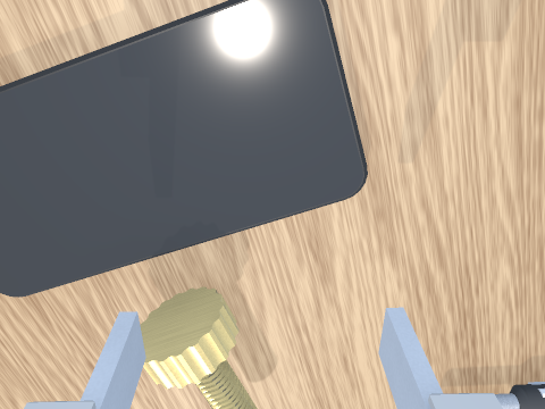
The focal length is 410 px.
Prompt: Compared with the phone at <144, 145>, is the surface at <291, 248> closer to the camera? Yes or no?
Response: No

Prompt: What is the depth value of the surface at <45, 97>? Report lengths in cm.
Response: 13.1

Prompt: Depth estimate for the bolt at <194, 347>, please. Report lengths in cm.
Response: 14.2

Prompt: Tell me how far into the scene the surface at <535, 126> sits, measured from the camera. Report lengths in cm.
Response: 14.7

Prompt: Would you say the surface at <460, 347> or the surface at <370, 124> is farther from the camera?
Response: surface at <460, 347>

